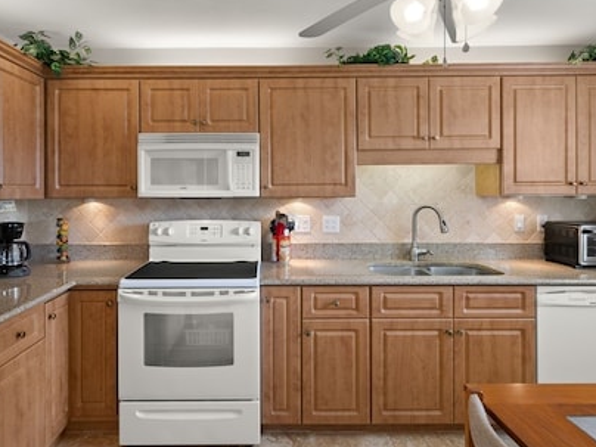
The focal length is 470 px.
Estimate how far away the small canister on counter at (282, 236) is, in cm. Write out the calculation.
Opposite edges: (285, 213), (274, 261)
True size ~ 33.2 cm
Apparent size = sqrt((285 - 274)**2 + (261 - 213)**2) = 49 px
Depth = focal length * true size / apparent size = 470 * 33.2 / 49 = 318.4 cm
